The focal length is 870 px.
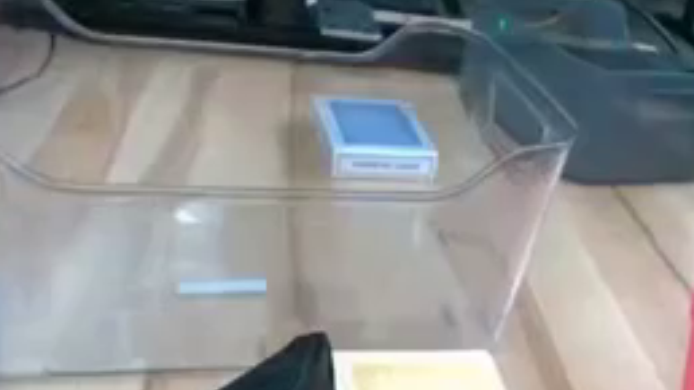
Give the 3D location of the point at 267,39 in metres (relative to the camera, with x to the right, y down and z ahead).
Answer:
(-0.060, -0.125, 0.722)

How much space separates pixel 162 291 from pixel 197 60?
1.324 feet

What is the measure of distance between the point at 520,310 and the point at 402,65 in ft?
1.159

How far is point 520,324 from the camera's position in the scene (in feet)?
1.353

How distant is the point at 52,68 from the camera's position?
65.3 centimetres

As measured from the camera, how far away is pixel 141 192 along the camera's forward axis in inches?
12.01

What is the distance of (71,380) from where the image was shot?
1.150 feet

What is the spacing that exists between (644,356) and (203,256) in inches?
8.30

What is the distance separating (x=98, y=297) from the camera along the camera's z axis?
33.1 cm

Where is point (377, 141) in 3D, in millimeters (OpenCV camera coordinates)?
(21, -33, 545)

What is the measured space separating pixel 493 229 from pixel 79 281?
15.7 centimetres

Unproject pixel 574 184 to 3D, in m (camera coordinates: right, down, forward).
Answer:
(0.152, -0.007, 0.569)

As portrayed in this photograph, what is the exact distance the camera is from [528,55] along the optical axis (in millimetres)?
589

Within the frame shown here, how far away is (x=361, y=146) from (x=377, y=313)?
0.189m

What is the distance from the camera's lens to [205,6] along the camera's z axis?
29.39 inches

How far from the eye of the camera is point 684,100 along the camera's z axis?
55.0 centimetres

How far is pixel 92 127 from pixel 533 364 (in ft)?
1.054

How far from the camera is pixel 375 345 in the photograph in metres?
0.374
